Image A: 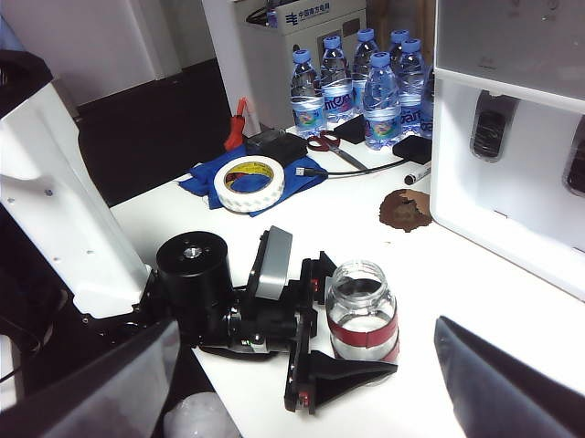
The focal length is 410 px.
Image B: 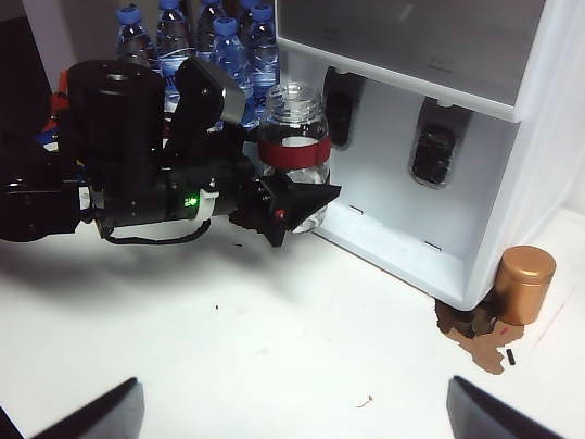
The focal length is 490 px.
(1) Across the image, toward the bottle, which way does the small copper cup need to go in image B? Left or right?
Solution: left
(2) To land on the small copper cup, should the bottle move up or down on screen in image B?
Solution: down
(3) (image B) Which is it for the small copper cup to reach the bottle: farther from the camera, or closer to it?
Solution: farther
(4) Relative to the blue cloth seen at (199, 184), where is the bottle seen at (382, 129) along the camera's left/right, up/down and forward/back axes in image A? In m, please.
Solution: right by 0.333, up by 0.100, back by 0.002
